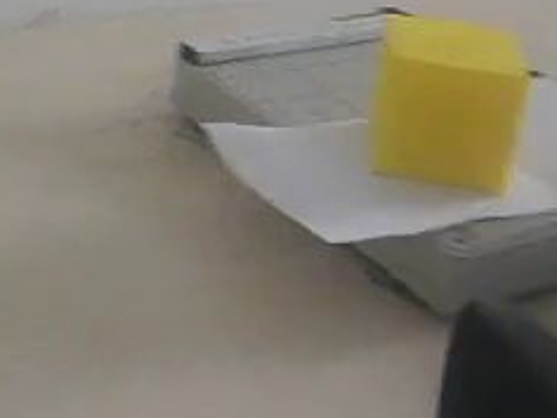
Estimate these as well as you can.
Width across the yellow cube, please. I need it in inches.

2.6

depth from camera for the yellow cube
I need it in inches.

20.6

